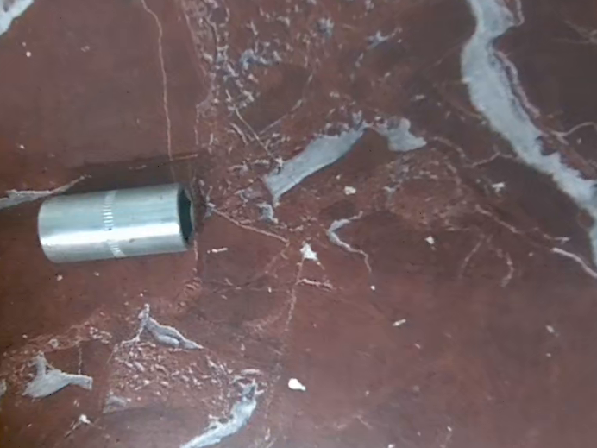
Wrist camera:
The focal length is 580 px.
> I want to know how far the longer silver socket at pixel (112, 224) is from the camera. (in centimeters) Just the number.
17.8
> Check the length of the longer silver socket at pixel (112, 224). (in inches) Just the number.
1.9
